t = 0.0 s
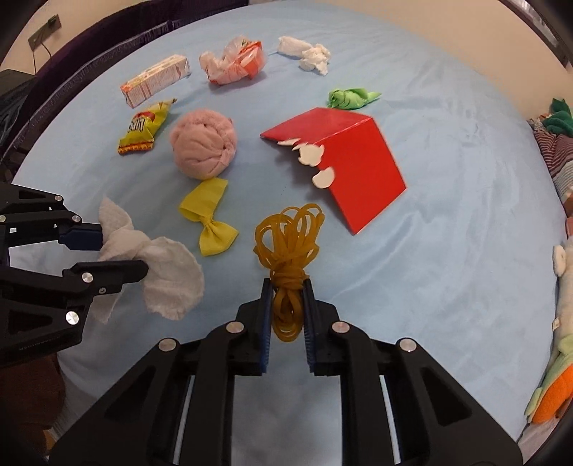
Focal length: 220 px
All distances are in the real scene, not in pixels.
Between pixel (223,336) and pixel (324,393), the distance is 0.127m.
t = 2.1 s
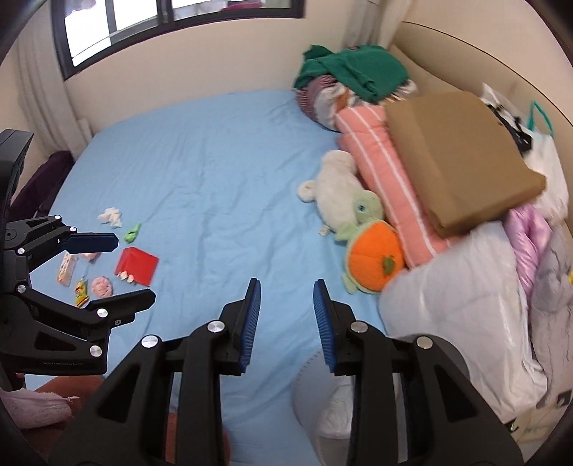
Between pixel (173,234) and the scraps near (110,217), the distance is 0.267m.
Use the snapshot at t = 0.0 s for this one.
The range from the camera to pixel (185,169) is 0.175m.
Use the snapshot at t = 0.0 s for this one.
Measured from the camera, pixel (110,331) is 0.141m away.
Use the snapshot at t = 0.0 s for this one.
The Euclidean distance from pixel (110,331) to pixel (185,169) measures 0.172m.
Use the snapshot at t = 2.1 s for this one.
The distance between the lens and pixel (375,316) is 0.476m.
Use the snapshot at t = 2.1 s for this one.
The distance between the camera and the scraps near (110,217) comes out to 0.562m.
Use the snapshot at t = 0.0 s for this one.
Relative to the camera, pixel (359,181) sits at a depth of 0.182m.
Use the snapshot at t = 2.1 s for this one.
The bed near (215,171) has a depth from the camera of 0.707m.
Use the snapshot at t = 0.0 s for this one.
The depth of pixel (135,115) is 0.203m.
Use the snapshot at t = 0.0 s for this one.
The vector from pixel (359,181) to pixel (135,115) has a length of 0.276m.
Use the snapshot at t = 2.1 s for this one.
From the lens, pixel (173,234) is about 0.569m away.
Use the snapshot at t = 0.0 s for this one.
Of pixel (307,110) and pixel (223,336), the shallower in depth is pixel (223,336).
